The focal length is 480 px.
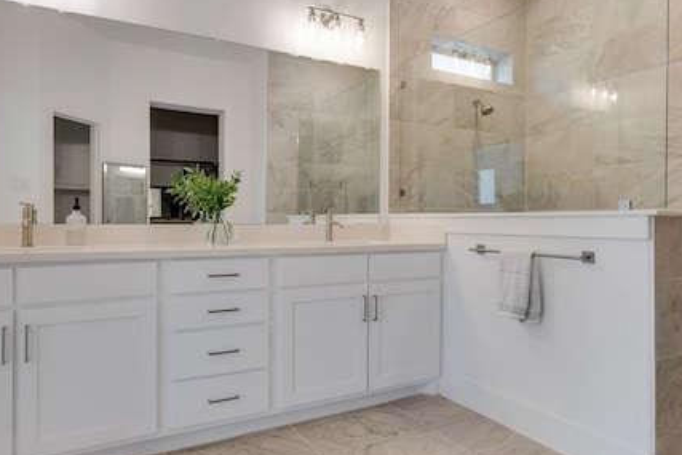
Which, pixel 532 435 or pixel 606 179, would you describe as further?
pixel 606 179

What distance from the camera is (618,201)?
249 centimetres

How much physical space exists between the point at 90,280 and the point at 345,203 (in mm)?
1538

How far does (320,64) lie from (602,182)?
171cm

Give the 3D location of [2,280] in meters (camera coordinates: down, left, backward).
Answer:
(0.18, 1.15, -1.62)

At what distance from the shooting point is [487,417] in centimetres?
232

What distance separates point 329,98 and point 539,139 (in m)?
1.35

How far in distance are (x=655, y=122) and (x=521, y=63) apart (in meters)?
1.03

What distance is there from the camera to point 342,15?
287 centimetres

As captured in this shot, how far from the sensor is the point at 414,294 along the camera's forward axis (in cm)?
251

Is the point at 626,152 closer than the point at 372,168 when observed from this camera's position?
Yes

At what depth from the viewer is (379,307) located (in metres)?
2.39

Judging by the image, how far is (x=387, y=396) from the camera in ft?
8.24

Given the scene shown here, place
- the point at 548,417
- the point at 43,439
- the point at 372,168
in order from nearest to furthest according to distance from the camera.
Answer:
the point at 43,439, the point at 548,417, the point at 372,168

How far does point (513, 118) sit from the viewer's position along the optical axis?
3.13m

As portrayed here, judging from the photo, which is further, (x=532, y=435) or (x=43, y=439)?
(x=532, y=435)

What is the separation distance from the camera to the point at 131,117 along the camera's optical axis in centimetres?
227

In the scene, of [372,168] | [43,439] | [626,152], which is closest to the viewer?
[43,439]

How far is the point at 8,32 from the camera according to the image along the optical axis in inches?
80.2

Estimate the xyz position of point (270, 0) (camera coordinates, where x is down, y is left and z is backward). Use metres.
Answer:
(-1.25, 0.39, -2.64)

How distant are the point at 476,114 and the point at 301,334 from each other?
74.8 inches

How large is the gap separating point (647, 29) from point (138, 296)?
107 inches

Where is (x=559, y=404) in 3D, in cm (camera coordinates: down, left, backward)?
(74, -91, -201)
